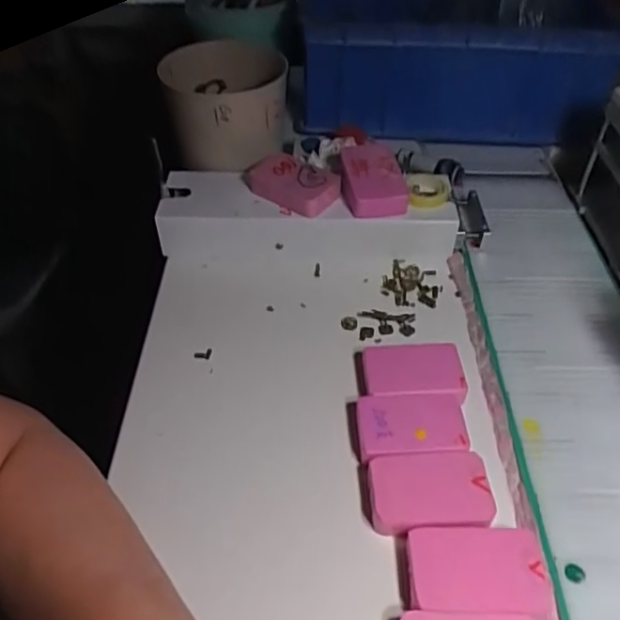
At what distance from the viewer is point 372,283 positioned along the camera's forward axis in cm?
51.1

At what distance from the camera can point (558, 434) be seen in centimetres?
39.0

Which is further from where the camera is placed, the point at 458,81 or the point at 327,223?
the point at 458,81

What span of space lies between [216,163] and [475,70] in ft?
0.958

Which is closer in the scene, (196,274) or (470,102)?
(196,274)

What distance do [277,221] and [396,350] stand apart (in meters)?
0.158

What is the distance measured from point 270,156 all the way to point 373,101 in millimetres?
173

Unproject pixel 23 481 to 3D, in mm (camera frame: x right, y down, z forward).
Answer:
(-149, 89, 307)

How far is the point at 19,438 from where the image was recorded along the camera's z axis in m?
0.323

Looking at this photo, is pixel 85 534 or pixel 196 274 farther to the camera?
pixel 196 274

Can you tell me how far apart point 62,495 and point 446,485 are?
8.47 inches

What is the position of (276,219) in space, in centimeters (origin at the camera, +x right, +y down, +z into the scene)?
(-2.9, -7.8, 50.6)

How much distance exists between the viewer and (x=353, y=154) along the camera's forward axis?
0.522 m

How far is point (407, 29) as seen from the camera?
554 mm

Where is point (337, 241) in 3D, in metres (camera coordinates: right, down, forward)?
(0.024, -0.059, 0.512)

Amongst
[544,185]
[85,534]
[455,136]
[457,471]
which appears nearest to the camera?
[85,534]

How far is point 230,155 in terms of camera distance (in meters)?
0.543

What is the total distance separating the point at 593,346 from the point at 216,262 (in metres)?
0.313

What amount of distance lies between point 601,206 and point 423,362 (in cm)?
31.6

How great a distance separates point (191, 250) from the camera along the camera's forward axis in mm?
518

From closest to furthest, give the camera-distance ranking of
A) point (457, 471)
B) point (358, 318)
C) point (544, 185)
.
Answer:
1. point (457, 471)
2. point (358, 318)
3. point (544, 185)

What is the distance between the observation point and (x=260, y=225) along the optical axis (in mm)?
509

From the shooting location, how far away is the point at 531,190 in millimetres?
607
